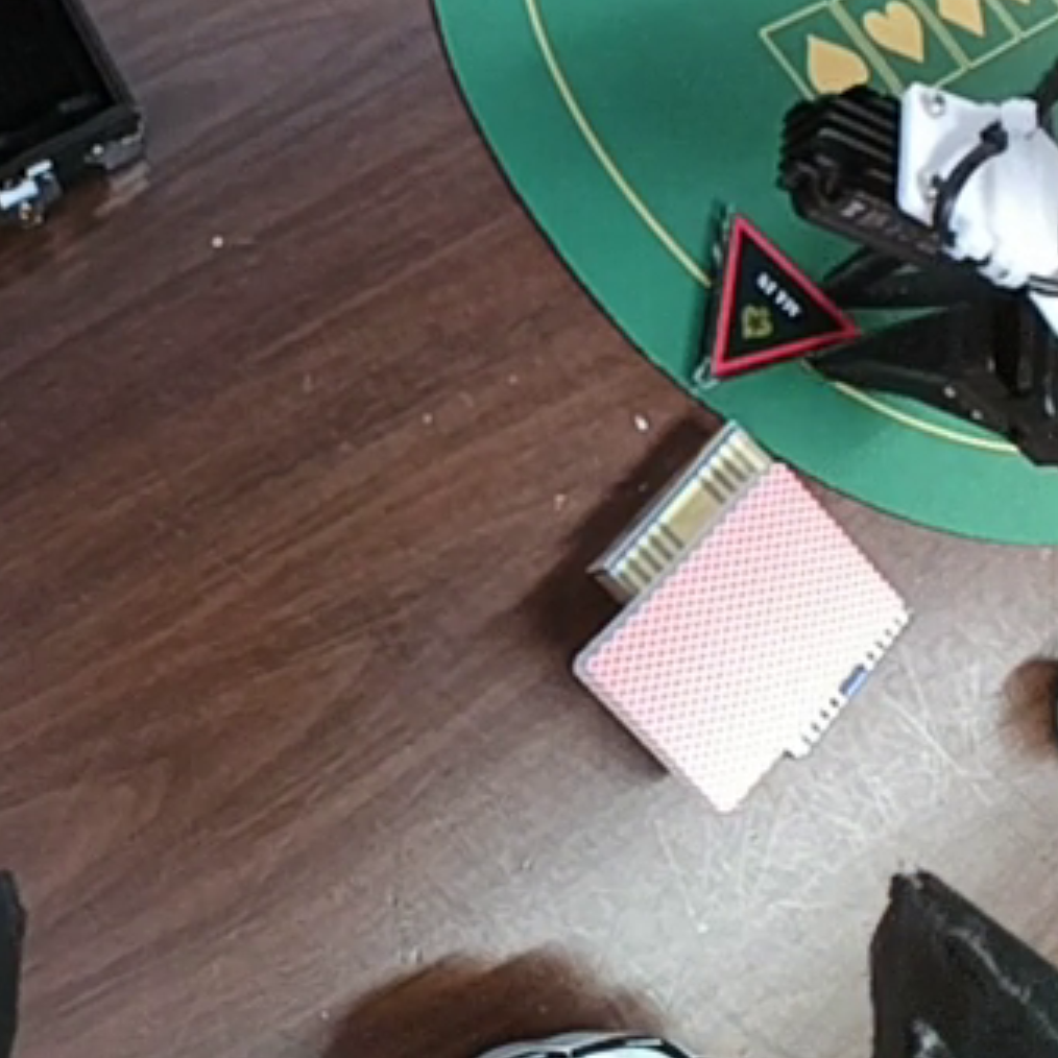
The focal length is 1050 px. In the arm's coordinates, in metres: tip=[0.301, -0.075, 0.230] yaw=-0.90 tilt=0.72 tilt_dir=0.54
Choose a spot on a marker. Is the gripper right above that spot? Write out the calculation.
Marker: pixel (774, 305)
Where the gripper would land: (351, 781)
Gap right in the image ≈ 0.142 m
Gap up in the image ≈ 0.156 m
Image right, in the arm's axes = (cos(yaw), sin(yaw)) = (cos(-0.90), sin(-0.90)) = (0.622, -0.783)
Image up, in the arm's axes = (-sin(yaw), cos(yaw)) = (0.783, 0.622)
Move = gap right · image right + gap up · image up = 0.142 · (0.622, -0.783) + 0.156 · (0.783, 0.622) = (0.210, -0.014) m
New position = tip + move = (0.301, -0.075) + (0.210, -0.014) = (0.511, -0.089) m
Distance to move = √(0.210² + (-0.014)²) = 0.210 m
Lined up (within 0.02 m)? 0.210 ≥ 0.02, so no
